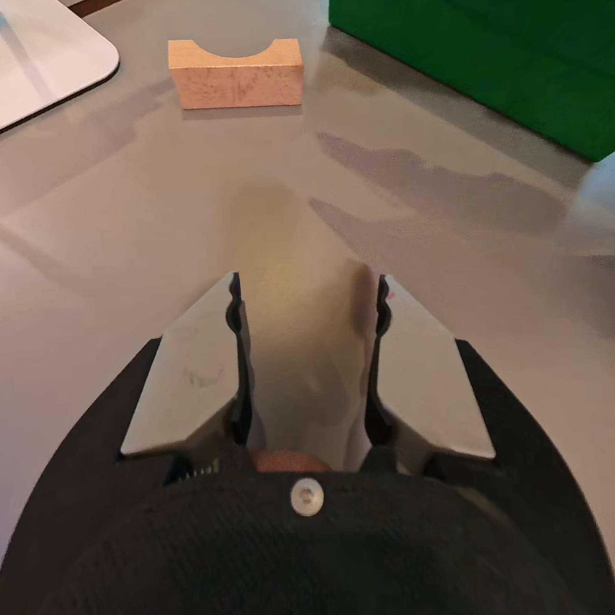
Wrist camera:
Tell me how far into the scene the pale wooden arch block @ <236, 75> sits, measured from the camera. It's roughly 8 in from the lens.
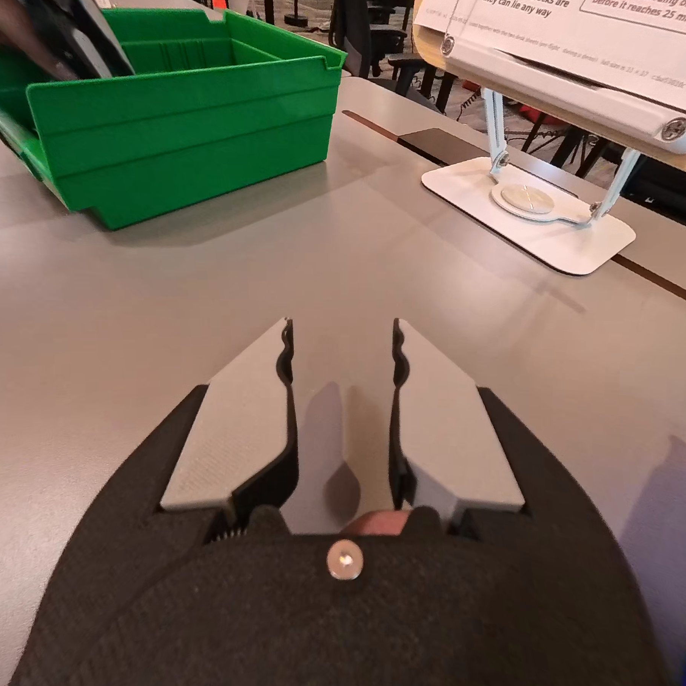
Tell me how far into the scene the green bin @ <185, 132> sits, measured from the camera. It's roughly 10 in from the lens.
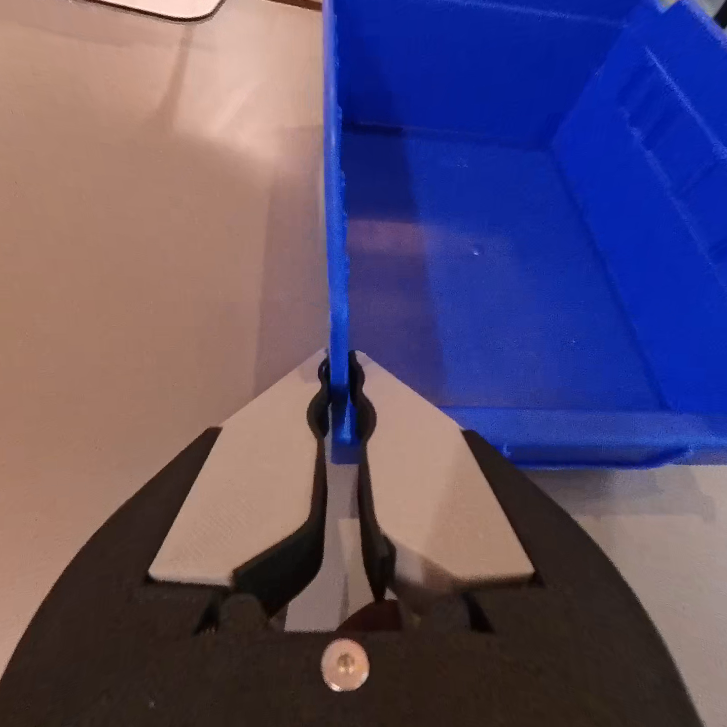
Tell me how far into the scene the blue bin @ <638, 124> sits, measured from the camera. It's roughly 11 in from the lens.
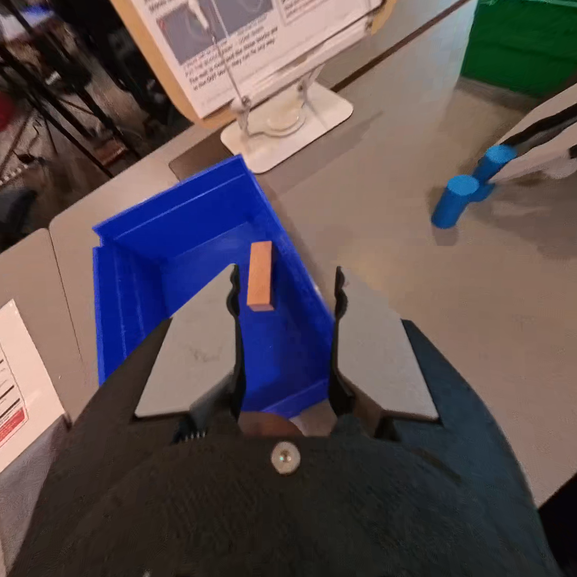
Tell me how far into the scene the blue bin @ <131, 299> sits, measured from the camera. It's roughly 12 in from the lens.
